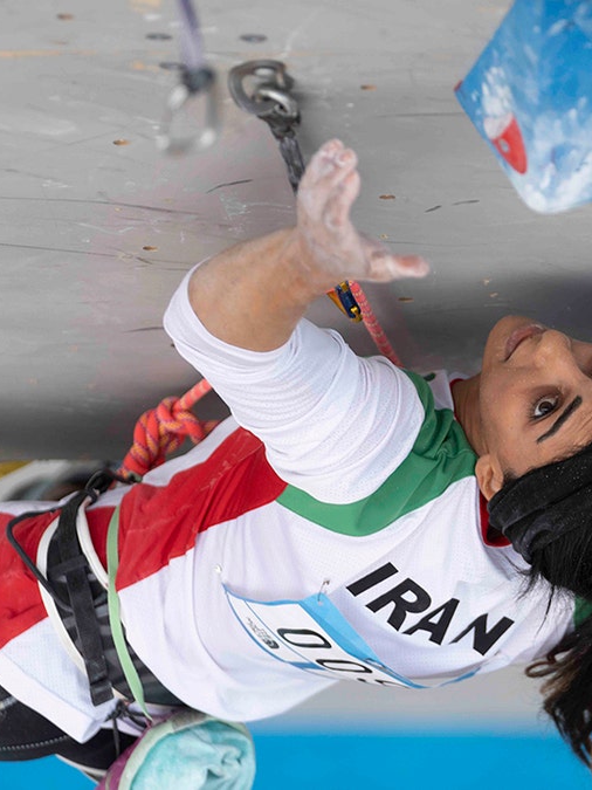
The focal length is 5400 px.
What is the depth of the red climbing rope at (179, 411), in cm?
422.6
